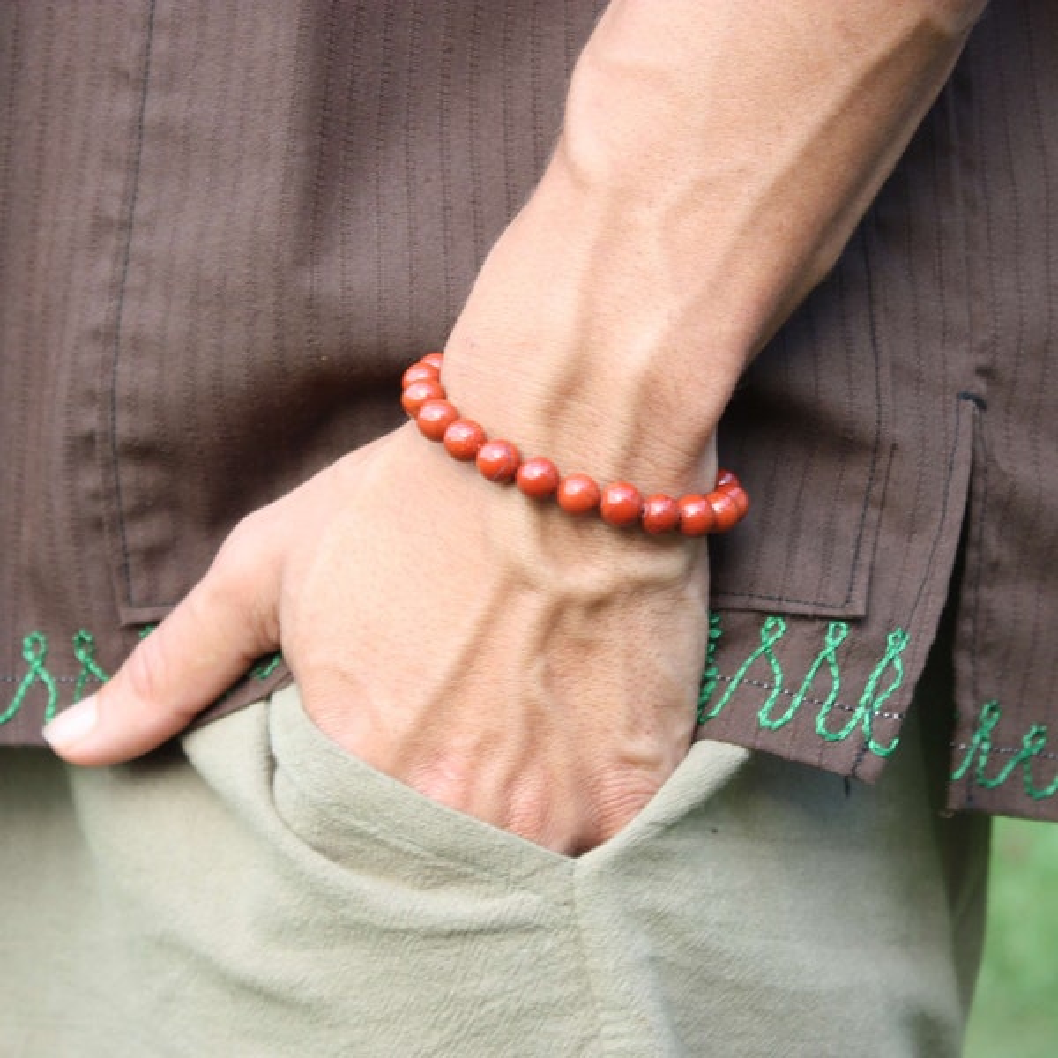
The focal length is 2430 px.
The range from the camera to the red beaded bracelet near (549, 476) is 47.9 cm.
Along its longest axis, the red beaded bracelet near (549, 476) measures 6.9 cm.
